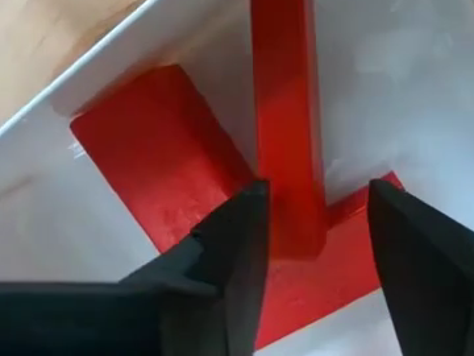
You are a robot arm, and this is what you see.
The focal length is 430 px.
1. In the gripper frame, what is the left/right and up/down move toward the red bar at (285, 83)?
Just 0.4 inches left and 1.0 inches up.
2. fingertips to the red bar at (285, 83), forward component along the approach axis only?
0.7 inches.
